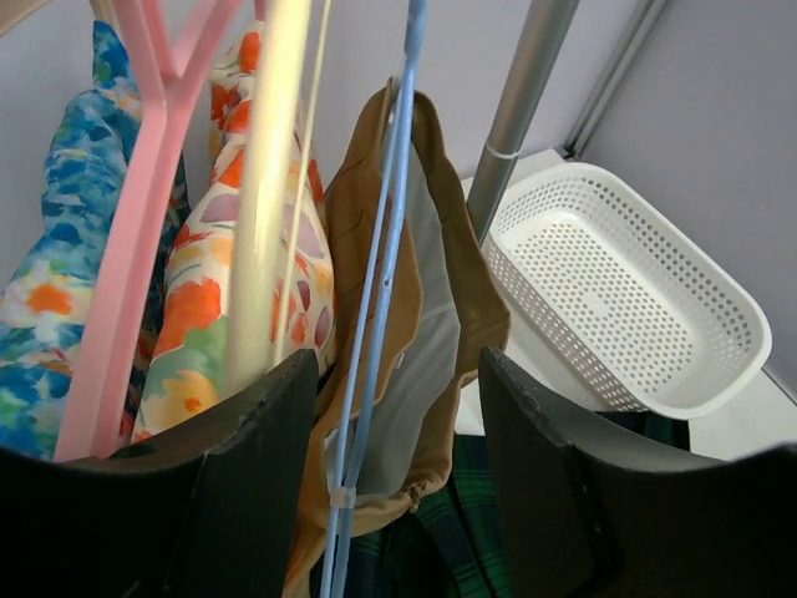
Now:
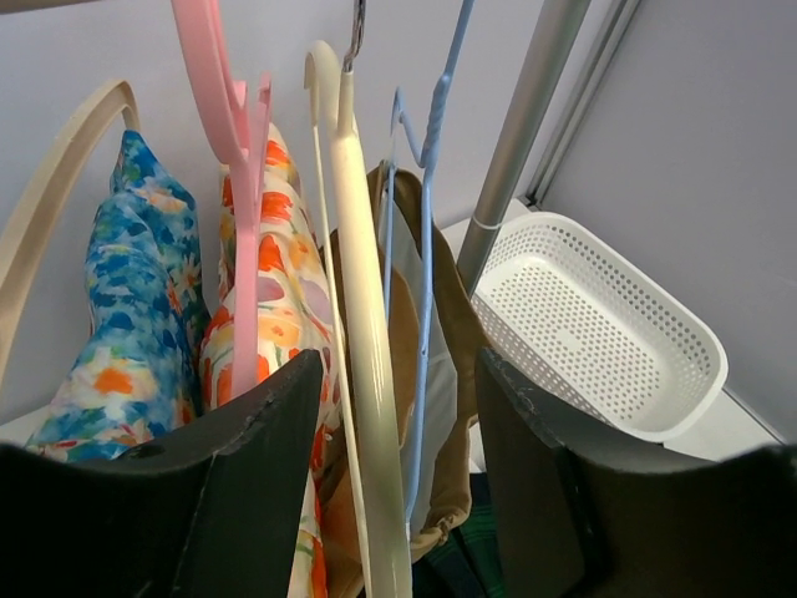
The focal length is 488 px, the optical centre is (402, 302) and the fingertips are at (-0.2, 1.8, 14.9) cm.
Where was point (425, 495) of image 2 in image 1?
[406, 454]
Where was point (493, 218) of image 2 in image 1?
[509, 146]
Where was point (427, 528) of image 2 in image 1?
[399, 492]
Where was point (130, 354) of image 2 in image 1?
[73, 271]
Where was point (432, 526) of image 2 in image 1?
[403, 490]
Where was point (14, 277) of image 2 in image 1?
out of view
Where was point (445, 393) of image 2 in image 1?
[444, 347]
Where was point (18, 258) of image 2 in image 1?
out of view
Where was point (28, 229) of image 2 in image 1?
out of view
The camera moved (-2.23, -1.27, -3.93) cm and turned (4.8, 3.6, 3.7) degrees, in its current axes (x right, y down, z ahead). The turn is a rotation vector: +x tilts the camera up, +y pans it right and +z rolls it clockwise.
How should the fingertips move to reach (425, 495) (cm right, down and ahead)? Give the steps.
In image 1: (406, 454)
Lens distortion: small
Without the rotation = (406, 454) rotated by (-4.8, -3.6, -3.7) degrees = (386, 501)
Disparity in x = 386 - 425 = -39 px
Pixels from centre = 386 - 402 = -16 px
Depth = (focal length * move right - pixels from centre * move ahead) / disparity = (488 * (-2.23) - (-16) * (-3.93)) / (-39) = (-1088.24 - 62.88) / (-39) = -1151.12 / (-39) = 29.5 cm
Right of the camera = (x - centre x) * depth / focal length = (425 - 402) * 29.5 / 488 = 1.4 cm
Down from the camera = (y - centre y) * depth / focal length = (495 - 302) * 29.5 / 488 = 11.7 cm
Offset = (right, down, depth) - fingertips = (1.4, 11.7, 29.5) - (-0.2, 1.8, 14.9) = (1.6, 9.9, 14.6) cm
Would closing now pinch that exact spot? no
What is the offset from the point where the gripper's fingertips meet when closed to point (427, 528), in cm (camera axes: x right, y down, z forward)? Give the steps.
In image 1: (399, 492)
Lens distortion: small
Without the rotation = (399, 492) rotated by (-4.8, -3.6, -3.7) degrees = (382, 542)
Disparity in x = 382 - 427 = -45 px
Pixels from centre = 382 - 402 = -20 px
Depth = (focal length * move right - pixels from centre * move ahead) / disparity = (488 * (-2.23) - (-20) * (-3.93)) / (-45) = (-1088.24 - 78.6) / (-45) = -1166.84 / (-45) = 25.9 cm
Right of the camera = (x - centre x) * depth / focal length = (427 - 402) * 25.9 / 488 = 1.3 cm
Down from the camera = (y - centre y) * depth / focal length = (528 - 302) * 25.9 / 488 = 12.0 cm
Offset = (right, down, depth) - fingertips = (1.3, 12.0, 25.9) - (-0.2, 1.8, 14.9) = (1.5, 10.2, 11.0) cm
Would closing now pinch that exact spot? no
